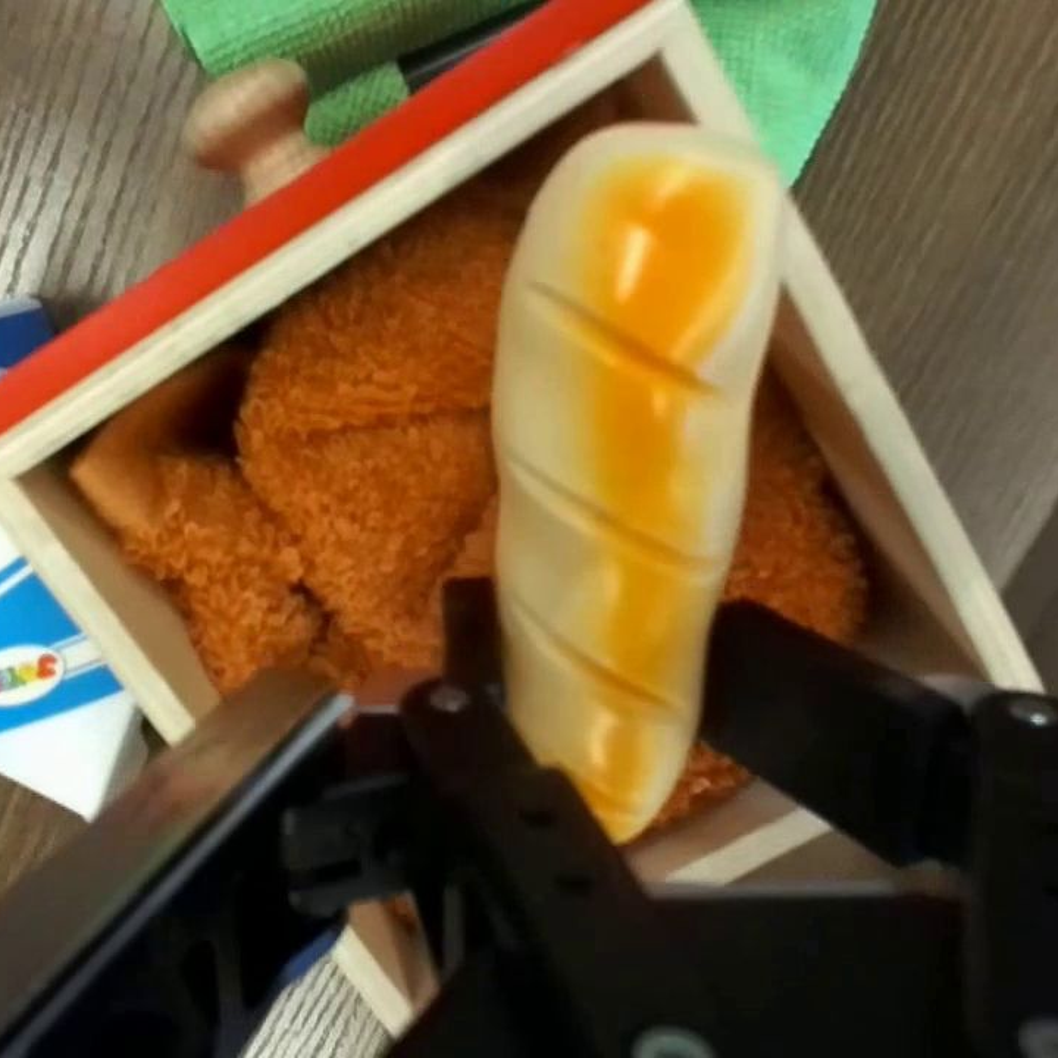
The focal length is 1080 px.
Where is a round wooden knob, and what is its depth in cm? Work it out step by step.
Pixel: (244, 137)
Opposite edges: (204, 165), (307, 91)
Span in pixels = √((307 - 204)² + (165 - 91)²) = 127 px
Real span ≈ 2.1 cm
Distance = focal length × real span / span in pixels = 1080 × 2.1 / 127 = 17.9 cm
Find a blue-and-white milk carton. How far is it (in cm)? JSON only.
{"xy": [28, 695], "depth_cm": 20.7}
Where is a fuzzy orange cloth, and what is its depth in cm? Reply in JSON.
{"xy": [303, 538], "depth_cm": 17.7}
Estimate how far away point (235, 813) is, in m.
0.107
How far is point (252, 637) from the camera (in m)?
0.176
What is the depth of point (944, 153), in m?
0.222
